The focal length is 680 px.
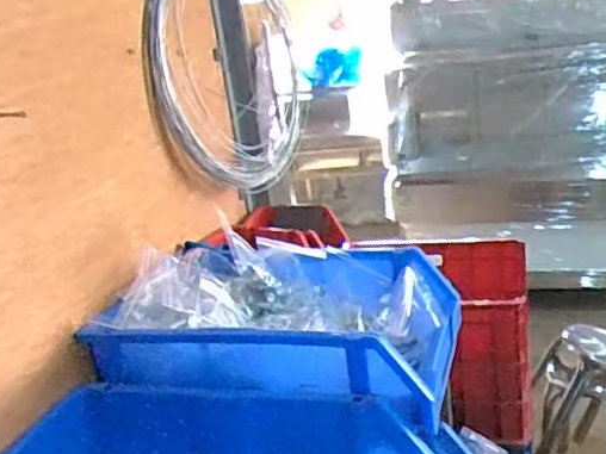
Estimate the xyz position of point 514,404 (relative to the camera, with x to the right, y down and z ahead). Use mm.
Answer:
(433, 364, 1357)

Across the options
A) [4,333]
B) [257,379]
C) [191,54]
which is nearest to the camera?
[4,333]

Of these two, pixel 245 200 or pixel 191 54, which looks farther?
pixel 245 200

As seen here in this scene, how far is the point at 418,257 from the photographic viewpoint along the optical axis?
3.322ft

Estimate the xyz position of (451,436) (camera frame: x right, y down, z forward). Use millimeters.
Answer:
(252, 357, 1136)

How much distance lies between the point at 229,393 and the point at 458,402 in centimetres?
65.8

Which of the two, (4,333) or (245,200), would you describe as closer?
(4,333)

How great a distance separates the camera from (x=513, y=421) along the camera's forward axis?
1.362 metres

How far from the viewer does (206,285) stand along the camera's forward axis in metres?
0.905

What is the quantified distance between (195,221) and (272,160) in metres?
0.235

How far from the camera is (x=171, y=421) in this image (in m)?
0.870

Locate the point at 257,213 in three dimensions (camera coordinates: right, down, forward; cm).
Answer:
(-8.5, -2.5, 130.5)

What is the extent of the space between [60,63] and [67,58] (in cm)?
1.9

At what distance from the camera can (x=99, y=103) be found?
2.950 ft

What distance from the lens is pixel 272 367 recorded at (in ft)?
2.711

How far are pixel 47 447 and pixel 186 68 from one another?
60.8cm

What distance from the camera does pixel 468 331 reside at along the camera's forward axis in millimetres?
1322

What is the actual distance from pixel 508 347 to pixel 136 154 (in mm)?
811

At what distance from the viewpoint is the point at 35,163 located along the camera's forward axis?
78.4 cm

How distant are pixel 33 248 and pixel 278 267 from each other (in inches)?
13.23

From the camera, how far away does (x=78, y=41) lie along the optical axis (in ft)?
2.894

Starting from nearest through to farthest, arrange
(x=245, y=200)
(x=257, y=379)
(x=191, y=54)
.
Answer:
(x=257, y=379), (x=191, y=54), (x=245, y=200)

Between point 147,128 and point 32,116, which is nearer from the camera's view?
point 32,116
